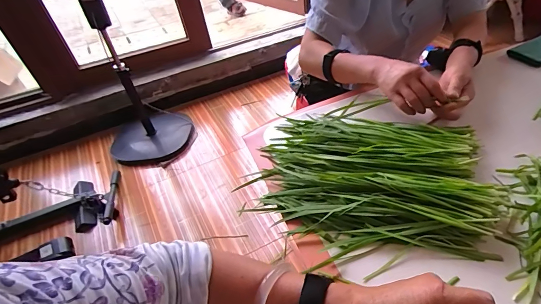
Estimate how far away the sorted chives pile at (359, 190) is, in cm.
52.8
